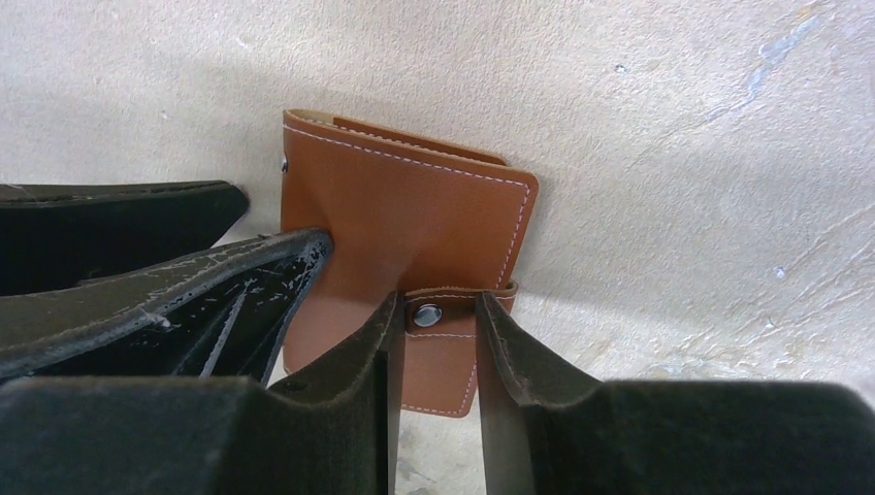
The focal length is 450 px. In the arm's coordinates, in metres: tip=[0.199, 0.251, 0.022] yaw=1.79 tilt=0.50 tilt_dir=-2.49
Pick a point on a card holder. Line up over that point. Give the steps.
Card holder: at (420, 201)
Going straight down, the gripper lands at: (441, 300)
Offset right in the picture: about -0.006 m
Offset up in the picture: about 0.033 m
Picture right, in the arm's axes = (cos(yaw), sin(yaw)) = (cos(1.79), sin(1.79)) = (-0.217, 0.976)
Picture up, in the arm's axes = (-sin(yaw), cos(yaw)) = (-0.976, -0.217)
Move = offset right * picture right + offset up * picture up = -0.006 * (-0.217, 0.976) + 0.033 * (-0.976, -0.217) = (-0.031, -0.013) m
Target = tip + move = (0.199, 0.251) + (-0.031, -0.013) = (0.168, 0.238) m
Length of the move = sqrt((-0.031)^2 + (-0.013)^2) = 0.034 m
Already lined up (within 0.02 m)? 0.034 >= 0.02, so no
